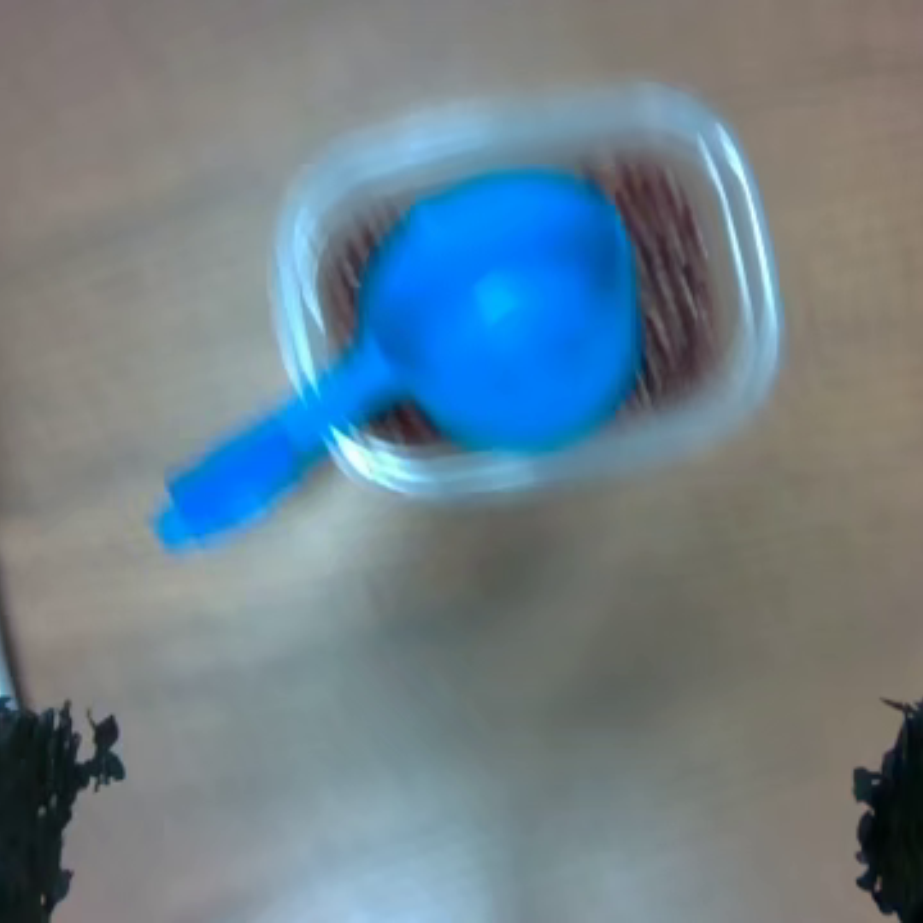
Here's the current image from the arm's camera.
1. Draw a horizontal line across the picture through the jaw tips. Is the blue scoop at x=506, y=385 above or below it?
above
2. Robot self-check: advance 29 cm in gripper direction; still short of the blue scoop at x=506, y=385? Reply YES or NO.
NO
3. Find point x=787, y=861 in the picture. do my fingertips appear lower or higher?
higher
